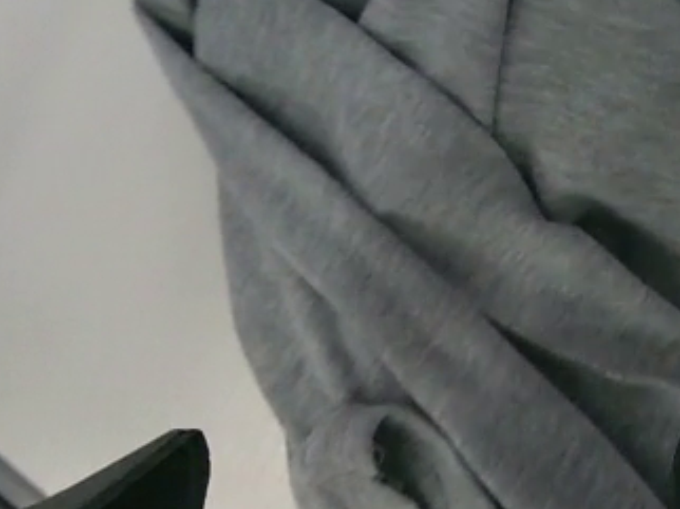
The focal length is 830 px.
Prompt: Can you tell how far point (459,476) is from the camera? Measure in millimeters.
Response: 208 mm

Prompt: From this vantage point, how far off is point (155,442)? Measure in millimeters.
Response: 142 mm

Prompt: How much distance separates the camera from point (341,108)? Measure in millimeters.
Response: 218 mm

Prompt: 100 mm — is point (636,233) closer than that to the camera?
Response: no

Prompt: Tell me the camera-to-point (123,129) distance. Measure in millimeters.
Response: 292 mm

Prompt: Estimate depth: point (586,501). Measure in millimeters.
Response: 184 mm

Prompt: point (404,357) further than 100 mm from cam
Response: yes

